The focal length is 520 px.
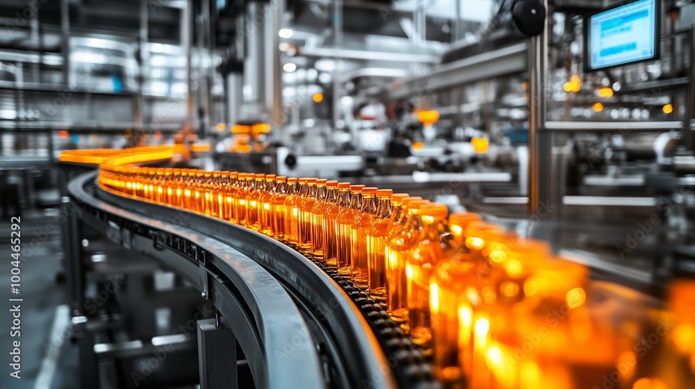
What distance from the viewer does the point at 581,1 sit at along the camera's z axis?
15.2 feet

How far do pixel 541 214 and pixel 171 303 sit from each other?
282 cm

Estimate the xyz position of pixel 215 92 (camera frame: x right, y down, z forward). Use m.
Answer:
(-3.57, -2.76, 14.10)

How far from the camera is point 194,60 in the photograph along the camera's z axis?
42.4 ft

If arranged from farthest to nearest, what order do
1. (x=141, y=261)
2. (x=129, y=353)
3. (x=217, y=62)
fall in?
(x=217, y=62)
(x=141, y=261)
(x=129, y=353)

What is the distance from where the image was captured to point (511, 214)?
17.8 feet

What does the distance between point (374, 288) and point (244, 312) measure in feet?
1.04

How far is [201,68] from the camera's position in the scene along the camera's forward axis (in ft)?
37.2

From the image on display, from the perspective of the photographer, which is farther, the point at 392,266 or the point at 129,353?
the point at 129,353

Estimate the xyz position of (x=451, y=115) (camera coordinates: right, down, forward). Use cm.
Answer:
(240, -182, 1202)

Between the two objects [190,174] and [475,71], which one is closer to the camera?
[190,174]

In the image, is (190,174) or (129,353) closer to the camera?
(190,174)

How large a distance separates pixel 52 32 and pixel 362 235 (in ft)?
38.5

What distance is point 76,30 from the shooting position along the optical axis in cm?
1068

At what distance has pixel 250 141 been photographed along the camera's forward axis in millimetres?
7363

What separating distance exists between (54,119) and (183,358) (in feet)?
29.5

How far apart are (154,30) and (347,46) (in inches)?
200

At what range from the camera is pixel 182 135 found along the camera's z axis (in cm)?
892

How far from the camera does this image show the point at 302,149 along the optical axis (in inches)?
304

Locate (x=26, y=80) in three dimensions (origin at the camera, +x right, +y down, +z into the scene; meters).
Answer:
(-6.21, -2.20, 10.06)

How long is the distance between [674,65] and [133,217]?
3881 millimetres

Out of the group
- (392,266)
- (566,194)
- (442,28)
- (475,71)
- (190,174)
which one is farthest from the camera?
(442,28)

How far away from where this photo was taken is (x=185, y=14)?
1005 centimetres
